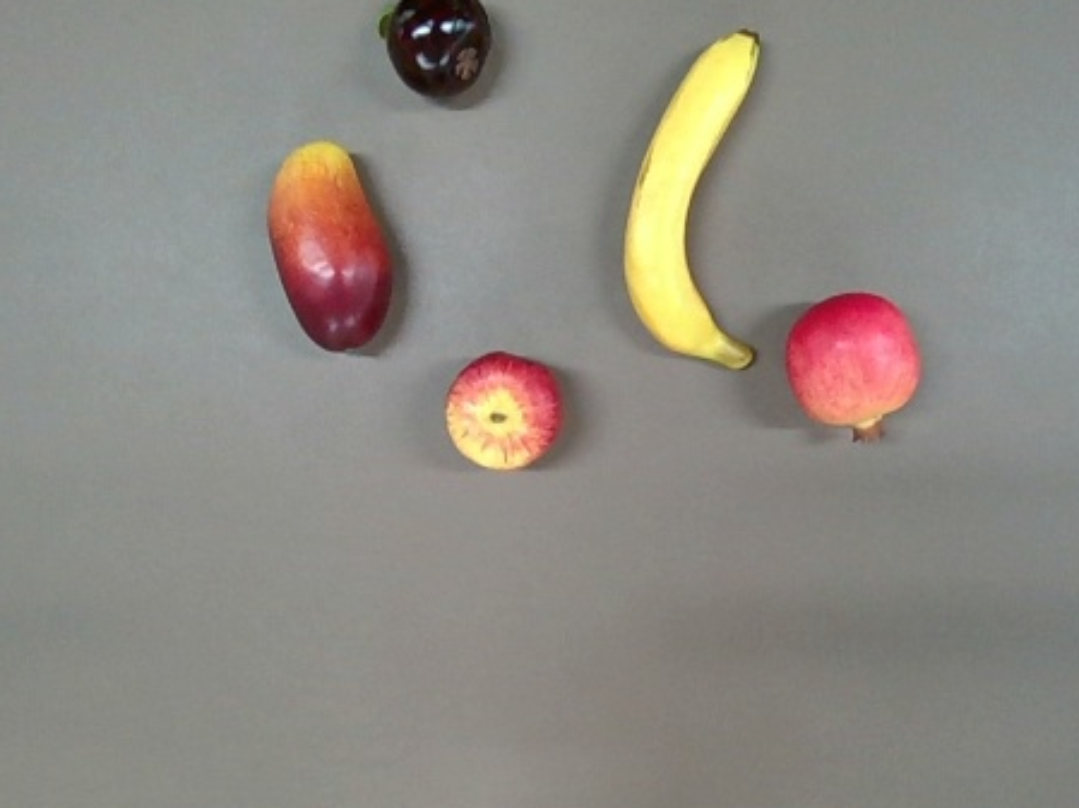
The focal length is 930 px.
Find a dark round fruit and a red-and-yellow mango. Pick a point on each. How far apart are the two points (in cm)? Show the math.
Dark round fruit: at (440, 37), depth: about 52.0 cm
Red-and-yellow mango: at (332, 246), depth: about 54.0 cm
Gap across the image: about 12.9 cm
Depth gap = 54.0 - 52.0 = 2.0 cm
Total distance = sqrt(gap across the image^2 + depth gap^2) = sqrt(12.9^2 + 2.0^2) = 13.1 cm
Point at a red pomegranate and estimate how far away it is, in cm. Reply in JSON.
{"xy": [849, 359], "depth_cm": 52.3}
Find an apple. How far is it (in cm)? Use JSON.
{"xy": [505, 412], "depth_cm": 54.7}
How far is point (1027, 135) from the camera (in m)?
0.556
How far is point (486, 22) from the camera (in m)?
0.531
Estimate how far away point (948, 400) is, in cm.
59.2
